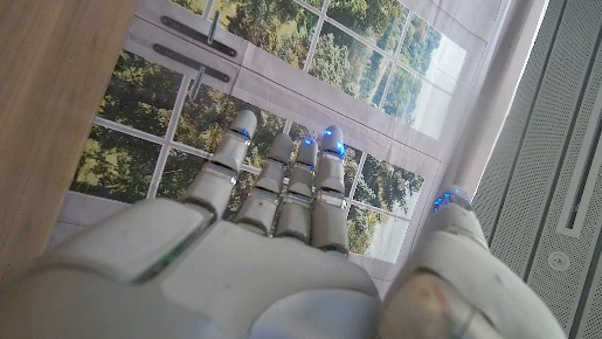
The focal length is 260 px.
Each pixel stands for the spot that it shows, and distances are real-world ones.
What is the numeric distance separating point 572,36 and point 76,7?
182.2cm

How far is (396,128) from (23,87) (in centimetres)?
60.8

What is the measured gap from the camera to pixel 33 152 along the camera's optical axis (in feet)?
1.124

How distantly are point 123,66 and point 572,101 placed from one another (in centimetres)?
164.3

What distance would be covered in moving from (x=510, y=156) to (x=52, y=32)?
1.625 meters

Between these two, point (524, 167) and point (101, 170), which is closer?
point (101, 170)

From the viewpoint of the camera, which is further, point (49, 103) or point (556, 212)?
point (556, 212)

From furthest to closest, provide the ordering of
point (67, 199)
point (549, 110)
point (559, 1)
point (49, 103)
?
point (559, 1) > point (549, 110) > point (67, 199) > point (49, 103)

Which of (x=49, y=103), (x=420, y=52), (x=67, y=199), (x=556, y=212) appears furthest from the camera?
(x=556, y=212)

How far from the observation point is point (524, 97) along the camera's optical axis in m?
1.255

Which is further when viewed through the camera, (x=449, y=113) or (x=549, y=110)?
(x=549, y=110)

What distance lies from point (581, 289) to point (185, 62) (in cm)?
143.5

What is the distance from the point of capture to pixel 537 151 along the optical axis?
3.702 feet

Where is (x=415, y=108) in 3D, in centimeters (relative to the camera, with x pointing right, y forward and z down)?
(29.2, 63.4, -14.3)

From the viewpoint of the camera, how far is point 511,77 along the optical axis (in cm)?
67.5

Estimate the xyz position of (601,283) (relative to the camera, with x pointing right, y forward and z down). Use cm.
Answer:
(108.8, 81.5, 38.1)

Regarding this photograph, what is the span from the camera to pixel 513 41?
67.6 cm

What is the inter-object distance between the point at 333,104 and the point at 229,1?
26.2cm

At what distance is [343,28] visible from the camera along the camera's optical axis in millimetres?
564

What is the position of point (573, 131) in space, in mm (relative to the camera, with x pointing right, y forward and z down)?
(1206, 1026, -157)

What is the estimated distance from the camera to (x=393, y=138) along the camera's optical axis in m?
0.628

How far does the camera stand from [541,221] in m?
1.028

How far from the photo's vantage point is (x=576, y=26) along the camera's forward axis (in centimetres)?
113.8
